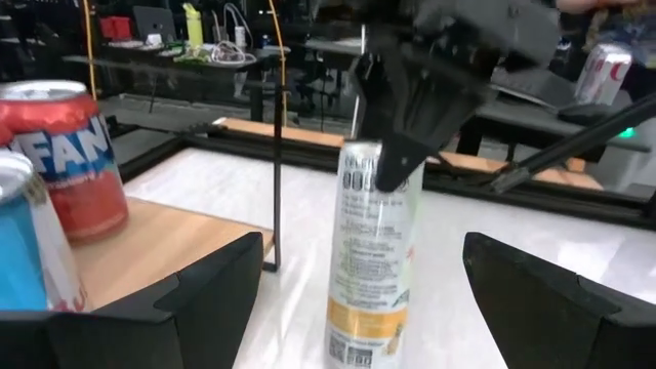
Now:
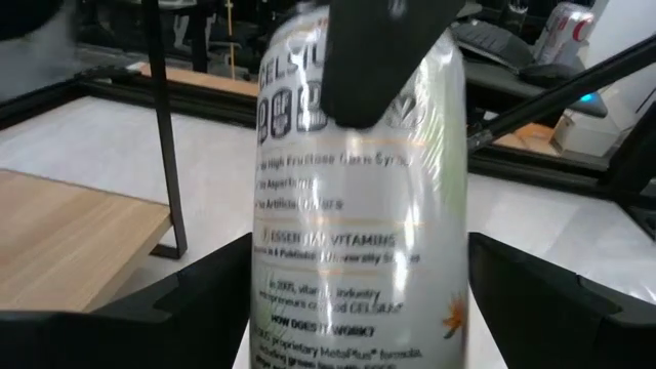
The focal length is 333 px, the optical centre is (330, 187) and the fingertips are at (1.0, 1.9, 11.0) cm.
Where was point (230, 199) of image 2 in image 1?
[306, 227]
